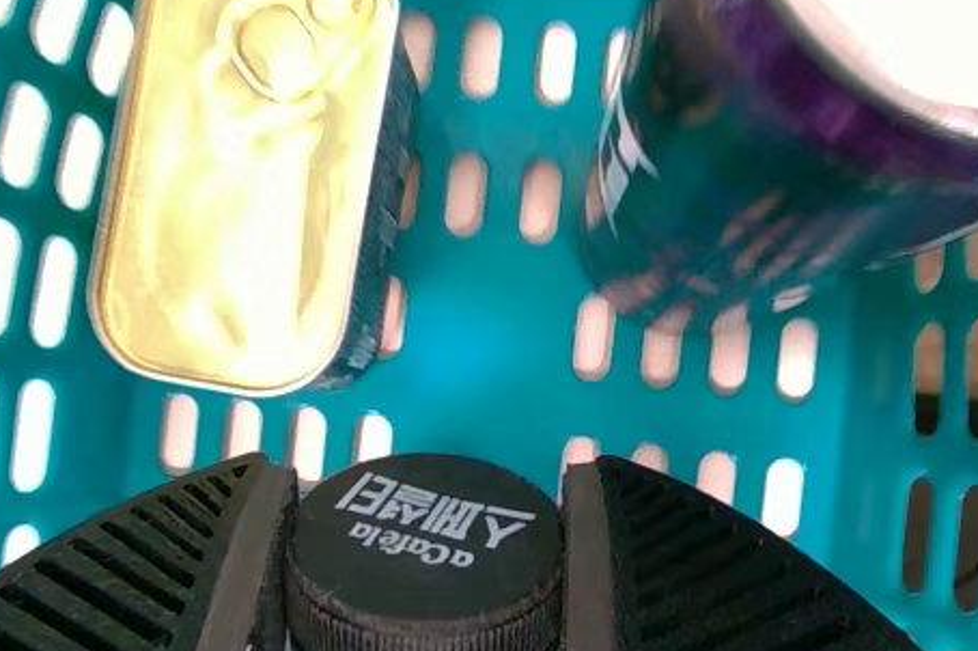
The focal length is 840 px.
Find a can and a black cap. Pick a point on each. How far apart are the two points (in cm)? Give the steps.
Can: pixel (261, 156), depth ≈ 18.0 cm
Black cap: pixel (425, 557), depth ≈ 11.1 cm
Offset in the image plane ≈ 8.4 cm
Depth offset = 18.0 − 11.1 = 6.9 cm
Straight-line distance = √(offset in the image plane² + depth offset²) = √(8.4² + 6.9²) = 10.9 cm
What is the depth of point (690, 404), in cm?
22.4
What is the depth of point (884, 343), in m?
0.207
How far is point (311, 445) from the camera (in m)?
0.228
